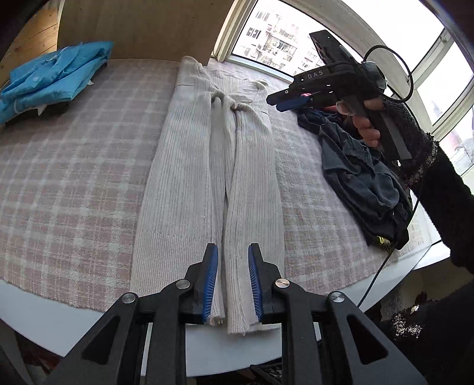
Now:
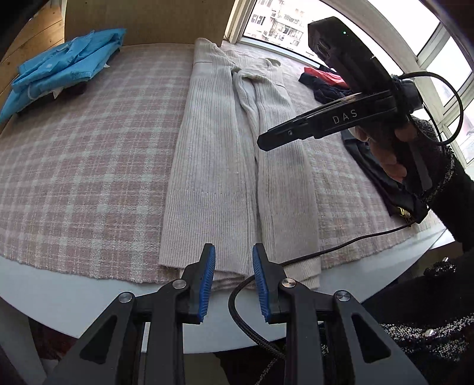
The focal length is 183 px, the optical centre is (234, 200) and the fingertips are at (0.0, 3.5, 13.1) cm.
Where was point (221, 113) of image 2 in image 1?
[194, 147]
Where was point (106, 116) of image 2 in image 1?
[84, 142]
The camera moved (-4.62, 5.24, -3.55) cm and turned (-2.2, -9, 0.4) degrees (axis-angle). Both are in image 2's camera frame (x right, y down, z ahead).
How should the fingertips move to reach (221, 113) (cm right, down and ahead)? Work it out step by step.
In image 1: (194, 147)
Lens distortion: too large to triangulate
Depth ≈ 22.2 cm
Right of the camera ≈ -1.8 cm
Down from the camera ≈ -11.5 cm
From the fingertips = (right, down, depth) − fingertips = (-1.8, -11.5, 22.2) − (0.0, 3.5, 13.1) = (-1.8, -15.0, 9.1) cm
Between the fingers? no
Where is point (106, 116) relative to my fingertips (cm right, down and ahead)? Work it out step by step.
In image 1: (84, 142)
Lens distortion: too large to triangulate
Depth ≈ 19.4 cm
Right of the camera ≈ -18.5 cm
Down from the camera ≈ -12.2 cm
From the fingertips = (right, down, depth) − fingertips = (-18.5, -12.2, 19.4) − (0.0, 3.5, 13.1) = (-18.5, -15.7, 6.3) cm
Between the fingers? no
